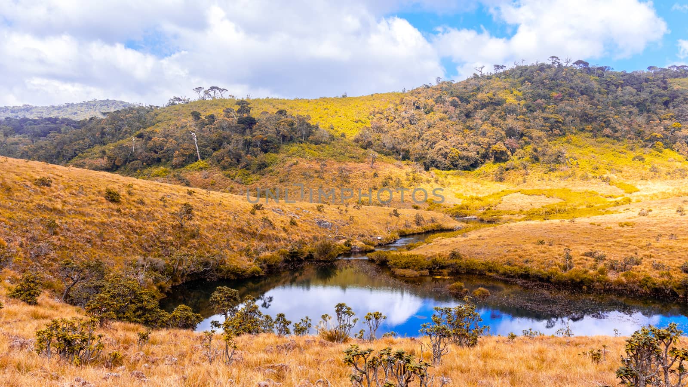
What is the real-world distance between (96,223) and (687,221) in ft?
199

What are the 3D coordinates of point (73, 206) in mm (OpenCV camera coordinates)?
(-24120, 1132, 26156)

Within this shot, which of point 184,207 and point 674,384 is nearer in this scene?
point 674,384

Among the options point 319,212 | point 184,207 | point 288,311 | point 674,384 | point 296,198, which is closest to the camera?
point 674,384

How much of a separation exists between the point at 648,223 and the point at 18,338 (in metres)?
52.7

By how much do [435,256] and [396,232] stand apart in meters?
18.0

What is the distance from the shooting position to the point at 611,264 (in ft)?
86.7

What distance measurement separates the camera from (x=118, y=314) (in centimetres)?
1428

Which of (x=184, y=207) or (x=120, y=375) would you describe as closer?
(x=120, y=375)

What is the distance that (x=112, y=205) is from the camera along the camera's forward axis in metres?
29.0

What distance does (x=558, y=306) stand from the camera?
22656mm

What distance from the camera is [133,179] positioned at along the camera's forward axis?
3981 centimetres

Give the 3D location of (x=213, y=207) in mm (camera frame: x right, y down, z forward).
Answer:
(-16963, 1879, 38219)

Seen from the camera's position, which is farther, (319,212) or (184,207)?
(319,212)

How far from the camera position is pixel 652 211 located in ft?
141

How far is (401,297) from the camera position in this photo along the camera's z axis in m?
25.8

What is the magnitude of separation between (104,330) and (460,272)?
100 feet

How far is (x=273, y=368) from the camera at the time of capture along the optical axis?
7422 millimetres

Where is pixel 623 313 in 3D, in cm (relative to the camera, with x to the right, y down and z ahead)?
(2031, 871, 2131)

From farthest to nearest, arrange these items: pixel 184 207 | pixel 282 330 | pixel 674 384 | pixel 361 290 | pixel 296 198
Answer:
1. pixel 296 198
2. pixel 184 207
3. pixel 361 290
4. pixel 282 330
5. pixel 674 384

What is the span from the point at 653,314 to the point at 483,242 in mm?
16942

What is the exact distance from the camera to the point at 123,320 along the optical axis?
46.4 ft

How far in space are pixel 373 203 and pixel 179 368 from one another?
65.4m
